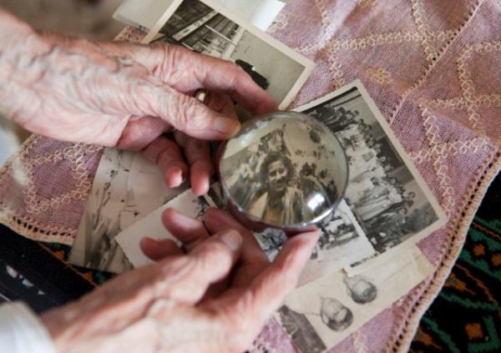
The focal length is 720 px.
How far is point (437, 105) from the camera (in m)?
0.462
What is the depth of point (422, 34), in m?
0.484
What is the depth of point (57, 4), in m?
0.563
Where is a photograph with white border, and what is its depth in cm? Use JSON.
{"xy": [378, 173], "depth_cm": 44.3}
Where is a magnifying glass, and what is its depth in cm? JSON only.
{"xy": [283, 171], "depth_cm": 41.9}
